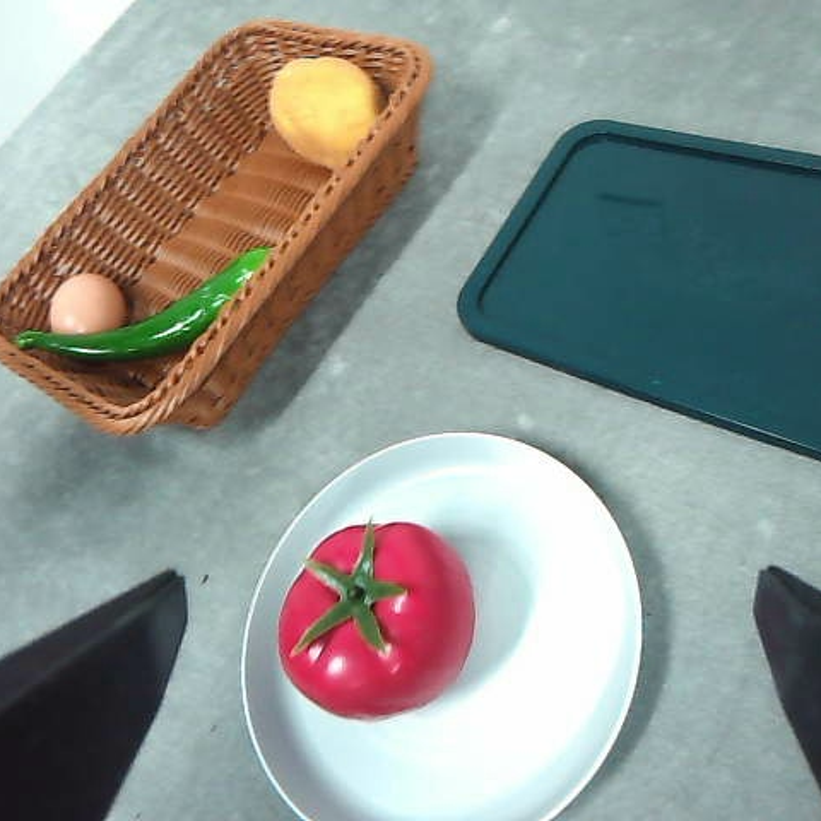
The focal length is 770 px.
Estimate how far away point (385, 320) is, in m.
0.45
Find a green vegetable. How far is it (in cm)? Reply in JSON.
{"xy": [180, 324], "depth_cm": 45.6}
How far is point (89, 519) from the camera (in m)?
0.46
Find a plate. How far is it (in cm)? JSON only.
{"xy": [522, 727], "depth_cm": 31.8}
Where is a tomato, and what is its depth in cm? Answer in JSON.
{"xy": [378, 611], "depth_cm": 30.1}
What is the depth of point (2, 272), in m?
0.61
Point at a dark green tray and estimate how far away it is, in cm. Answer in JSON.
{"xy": [804, 303], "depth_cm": 36.8}
